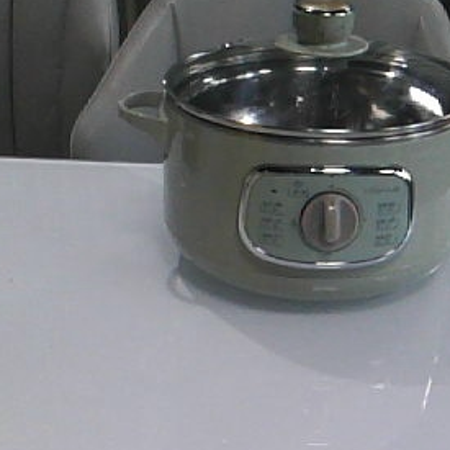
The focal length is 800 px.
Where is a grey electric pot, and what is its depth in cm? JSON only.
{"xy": [318, 148], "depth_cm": 53.1}
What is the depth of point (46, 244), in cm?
69.7
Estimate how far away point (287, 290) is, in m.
0.589
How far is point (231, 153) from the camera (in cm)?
55.0
